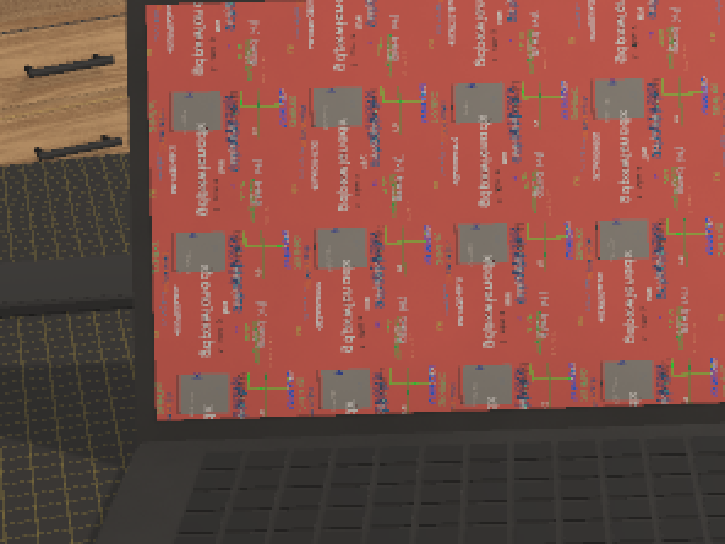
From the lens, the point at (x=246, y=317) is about 83 cm away.
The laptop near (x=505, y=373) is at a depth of 82 cm.
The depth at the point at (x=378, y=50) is 83 cm.
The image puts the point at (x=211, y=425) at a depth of 83 cm.
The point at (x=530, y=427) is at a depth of 82 cm.
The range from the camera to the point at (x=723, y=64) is 81 cm.
